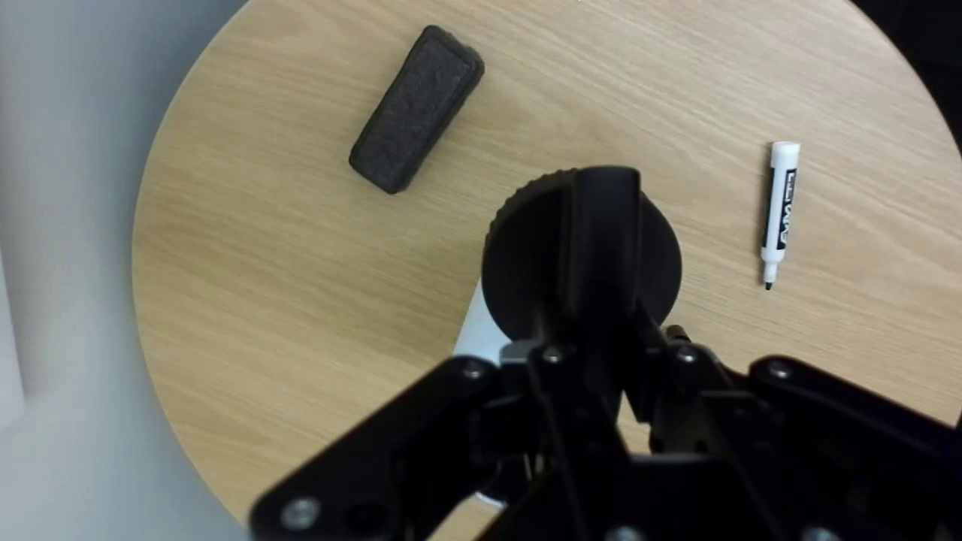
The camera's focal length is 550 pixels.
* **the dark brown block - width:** 51 millimeters.
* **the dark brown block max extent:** 125 millimeters.
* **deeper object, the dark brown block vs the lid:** The dark brown block.
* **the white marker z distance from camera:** 423 millimeters.
